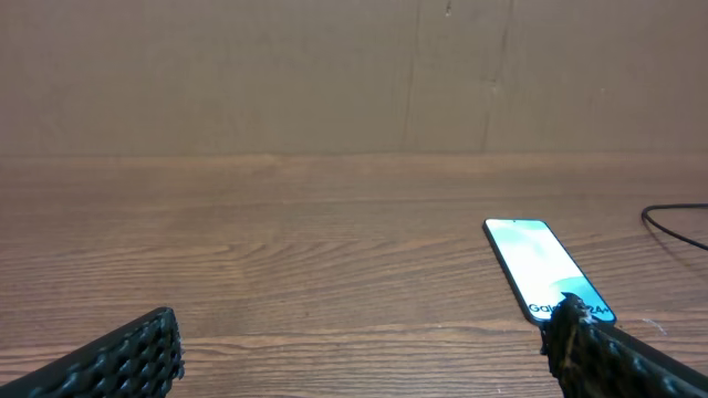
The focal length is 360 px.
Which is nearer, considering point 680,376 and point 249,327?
point 680,376

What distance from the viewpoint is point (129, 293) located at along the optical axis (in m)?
0.33

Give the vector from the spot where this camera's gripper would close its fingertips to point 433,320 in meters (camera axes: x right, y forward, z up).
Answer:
(0.069, 0.216, -0.070)

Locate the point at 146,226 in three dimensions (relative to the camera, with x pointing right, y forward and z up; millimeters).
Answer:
(-244, 419, -31)

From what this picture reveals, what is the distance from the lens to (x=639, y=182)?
1.833 ft

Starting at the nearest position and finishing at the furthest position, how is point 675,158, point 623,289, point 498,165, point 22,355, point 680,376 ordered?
1. point 680,376
2. point 22,355
3. point 623,289
4. point 498,165
5. point 675,158

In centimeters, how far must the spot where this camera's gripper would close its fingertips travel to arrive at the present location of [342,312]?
23.0

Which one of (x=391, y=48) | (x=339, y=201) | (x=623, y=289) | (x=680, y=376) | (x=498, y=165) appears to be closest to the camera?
(x=680, y=376)

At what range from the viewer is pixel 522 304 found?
1.064ft

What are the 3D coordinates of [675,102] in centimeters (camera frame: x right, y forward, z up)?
(57.7, 64.0, 17.6)

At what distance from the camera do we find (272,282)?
344 mm

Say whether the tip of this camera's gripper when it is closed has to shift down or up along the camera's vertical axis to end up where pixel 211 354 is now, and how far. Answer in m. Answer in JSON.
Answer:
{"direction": "down", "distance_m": 0.085}

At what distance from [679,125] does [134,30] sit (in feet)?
3.08

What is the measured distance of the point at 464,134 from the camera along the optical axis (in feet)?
2.07

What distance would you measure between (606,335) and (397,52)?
0.55 m

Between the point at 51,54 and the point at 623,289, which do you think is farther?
the point at 51,54

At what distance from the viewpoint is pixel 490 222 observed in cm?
43.3

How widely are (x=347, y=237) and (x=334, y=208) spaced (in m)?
0.06

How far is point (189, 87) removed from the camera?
21.67 inches

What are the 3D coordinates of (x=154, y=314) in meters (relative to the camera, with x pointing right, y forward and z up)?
(-0.049, 0.088, -0.028)

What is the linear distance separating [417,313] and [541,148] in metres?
0.49

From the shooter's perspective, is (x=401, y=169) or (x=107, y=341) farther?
(x=401, y=169)

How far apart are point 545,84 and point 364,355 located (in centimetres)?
55.1

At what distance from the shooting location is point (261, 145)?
0.60 m

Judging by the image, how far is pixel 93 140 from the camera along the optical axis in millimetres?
573

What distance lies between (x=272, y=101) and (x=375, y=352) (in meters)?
0.43

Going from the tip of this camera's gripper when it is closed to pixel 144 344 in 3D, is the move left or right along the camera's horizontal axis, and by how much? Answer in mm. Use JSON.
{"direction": "left", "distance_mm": 47}
